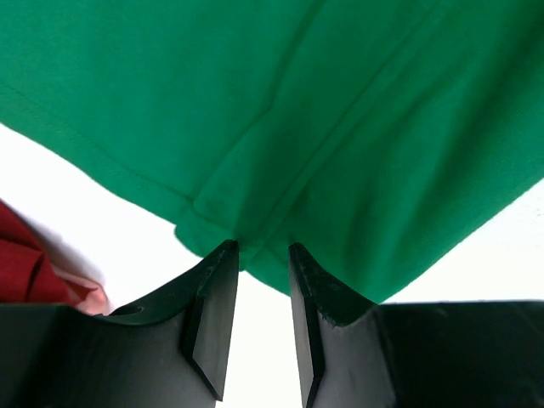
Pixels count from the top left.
<question>Can you see whether the spot at pixel (495, 29) or the spot at pixel (234, 109) is farther from the camera?</question>
<answer>the spot at pixel (234, 109)</answer>
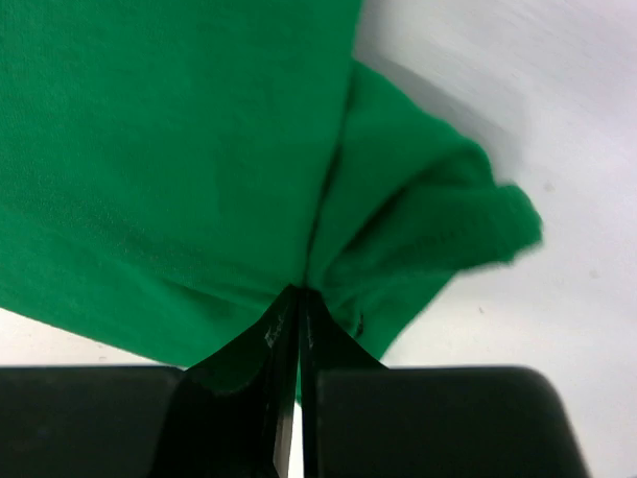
<question>Can you see whether the spot at pixel (584, 110) or the spot at pixel (250, 367) is farther from the camera?</question>
<answer>the spot at pixel (584, 110)</answer>
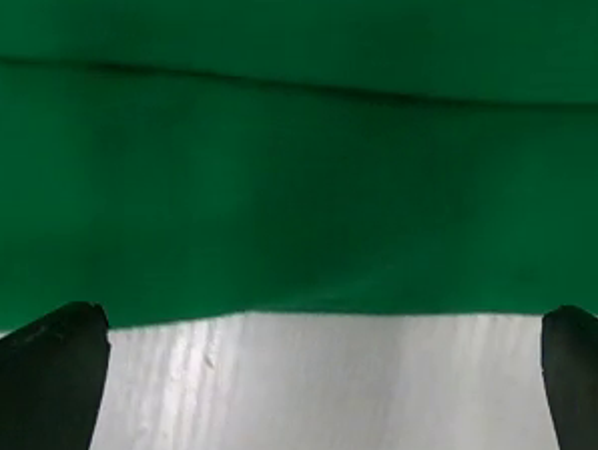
<question>Can you see whether the spot at pixel (189, 366) or the spot at pixel (368, 11) is farther from the camera?</question>
<answer>the spot at pixel (189, 366)</answer>
